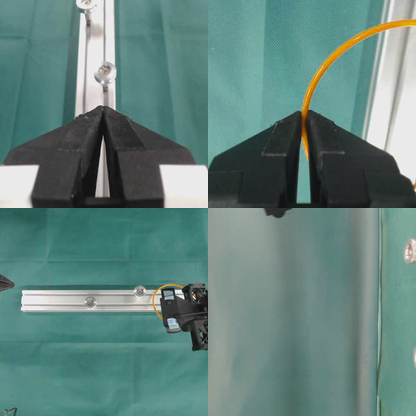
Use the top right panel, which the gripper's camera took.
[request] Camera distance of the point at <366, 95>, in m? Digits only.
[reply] 0.242
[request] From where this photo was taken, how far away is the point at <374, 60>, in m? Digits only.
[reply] 0.229
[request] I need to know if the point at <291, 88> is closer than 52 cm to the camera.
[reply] Yes.
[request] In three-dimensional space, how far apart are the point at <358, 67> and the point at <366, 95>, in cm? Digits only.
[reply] 2.5
